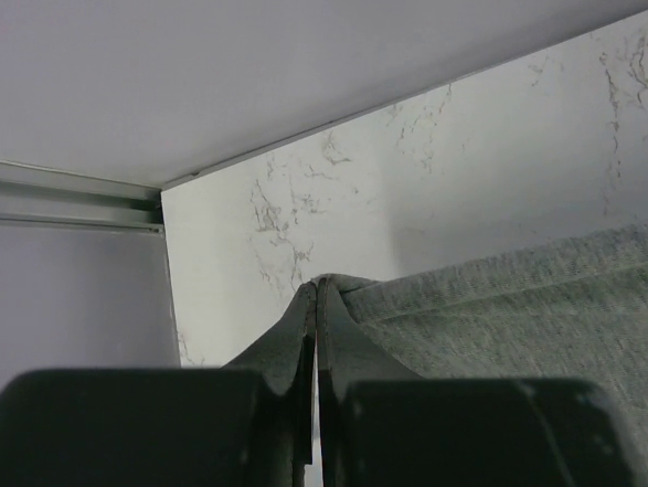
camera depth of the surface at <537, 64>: 18.5cm
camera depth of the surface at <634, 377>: 16.6cm
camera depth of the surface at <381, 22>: 16.0cm
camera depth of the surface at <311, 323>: 10.6cm
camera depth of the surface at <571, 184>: 17.8cm
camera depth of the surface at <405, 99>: 21.3cm
